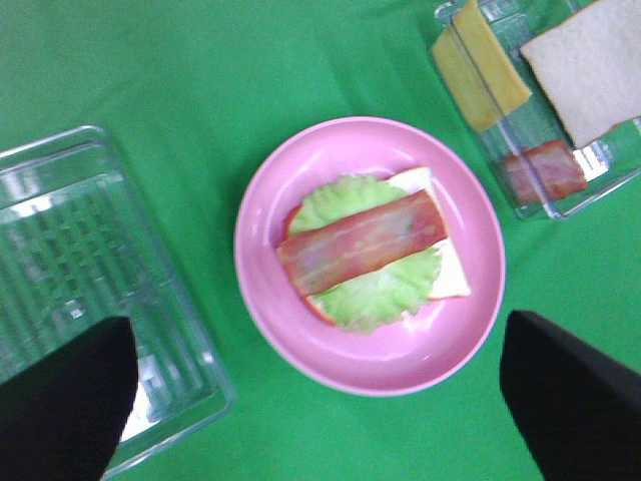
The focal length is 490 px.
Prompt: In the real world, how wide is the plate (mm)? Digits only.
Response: 210

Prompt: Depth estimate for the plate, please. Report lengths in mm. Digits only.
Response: 378

